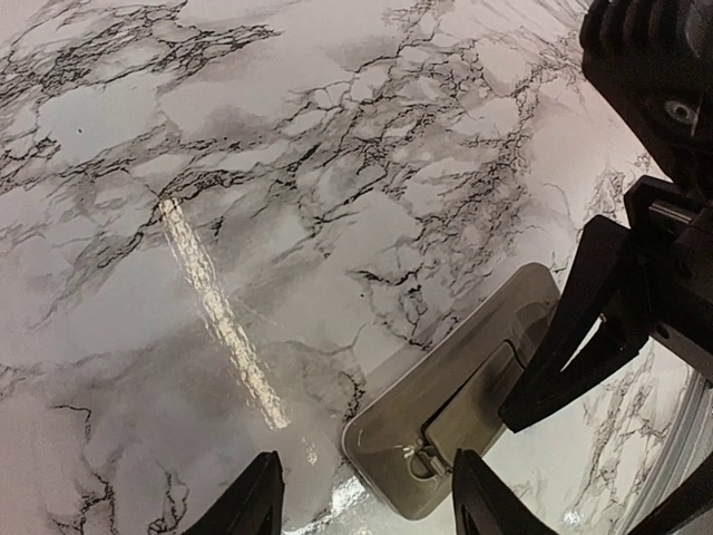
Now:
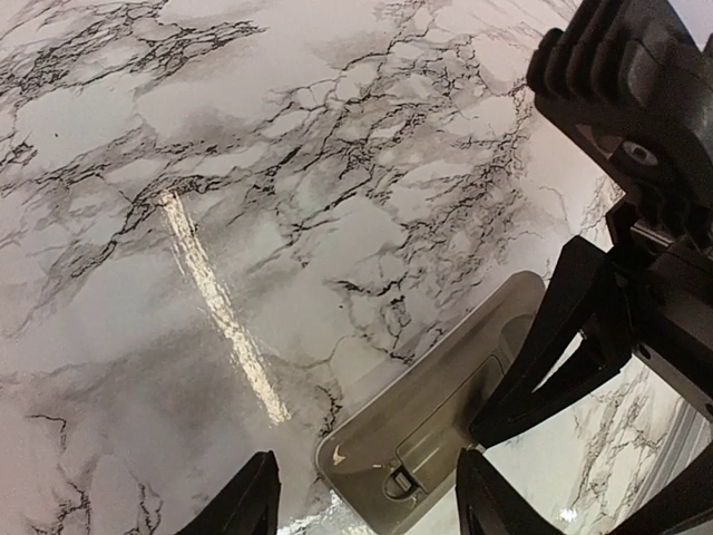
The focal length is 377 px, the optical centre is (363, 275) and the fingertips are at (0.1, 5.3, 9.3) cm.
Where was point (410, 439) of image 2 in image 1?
[432, 420]
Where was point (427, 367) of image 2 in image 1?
[444, 352]
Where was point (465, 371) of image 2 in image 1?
[481, 356]
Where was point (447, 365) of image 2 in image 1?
[464, 350]
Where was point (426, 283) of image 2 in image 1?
[440, 274]
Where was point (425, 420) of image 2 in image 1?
[445, 403]
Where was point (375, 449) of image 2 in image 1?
[399, 430]
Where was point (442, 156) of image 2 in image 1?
[452, 154]
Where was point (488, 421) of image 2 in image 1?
[518, 404]
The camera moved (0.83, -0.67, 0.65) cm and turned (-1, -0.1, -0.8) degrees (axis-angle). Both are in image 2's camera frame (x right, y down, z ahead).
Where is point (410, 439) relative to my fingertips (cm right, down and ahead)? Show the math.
In image 1: (432, 420)
Lens distortion: too large to triangulate
Depth ≈ 11.9 cm
Right of the camera ≈ 1.6 cm
Down from the camera ≈ 5.6 cm
Offset = (right, down, depth) - fingertips = (1.6, 5.6, 11.9) - (0.1, 5.3, 9.3) = (1.5, 0.3, 2.6) cm
Would closing now pinch that exact spot? no
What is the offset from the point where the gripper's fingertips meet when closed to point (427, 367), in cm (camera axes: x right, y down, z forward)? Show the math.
In image 1: (444, 352)
Lens distortion: small
With the camera's turn undone = (444, 352) rotated by (1, 0.1, 0.8) degrees = (443, 346)
Shift in y = 346 - 367 = -21 px
Pixels from centre = 346 - 275 = 71 px
Depth = (focal length × move down - pixels from centre × move ahead) / shift = (377 × (-0.67) - 71 × 0.65) / (-21) = (-252.59 - 46.15) / (-21) = -298.74 / (-21) = 14.2 cm
Right of the camera ≈ 2.5 cm
Down from the camera ≈ 3.6 cm
Offset = (right, down, depth) - fingertips = (2.5, 3.6, 14.2) - (0.1, 5.3, 9.3) = (2.4, -1.7, 4.9) cm
Would closing now pinch that exact spot? no
